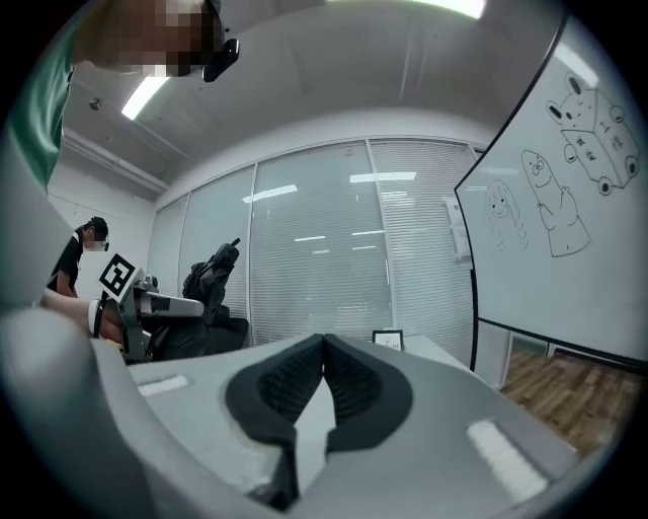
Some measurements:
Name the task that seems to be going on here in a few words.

Demonstrating with handheld grippers

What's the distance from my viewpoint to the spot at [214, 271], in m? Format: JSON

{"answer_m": 0.23}

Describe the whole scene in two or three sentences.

A dark gripper is seen over a pale tabletop in a bright room with large windows and blinds. A person in a green top leans in at the left near a device with a black-and-white square marker, while someone in black and a dark backpack are in the background. On the right, a whiteboard shows simple cartoon drawings.

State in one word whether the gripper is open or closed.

Closed

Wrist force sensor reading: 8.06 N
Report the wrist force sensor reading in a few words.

8.06 N

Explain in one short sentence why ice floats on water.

Ice floats because it is less dense than liquid water.

